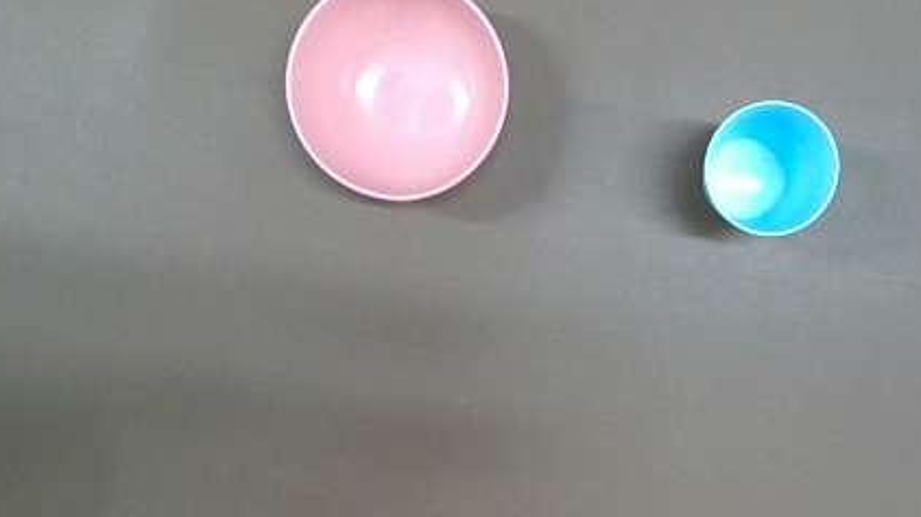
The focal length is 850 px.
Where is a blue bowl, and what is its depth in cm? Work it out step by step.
Pixel: (771, 169)
Edges: (771, 101), (771, 234)
Size in the image = 234 − 101 = 133 px
Physical size ≈ 8.0 cm
Distance from the camera = focal length × physical size / size in the image = 850 × 8.0 / 133 = 51.1 cm
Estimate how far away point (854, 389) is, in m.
0.576
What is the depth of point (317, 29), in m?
0.511
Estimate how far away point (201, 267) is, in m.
0.573
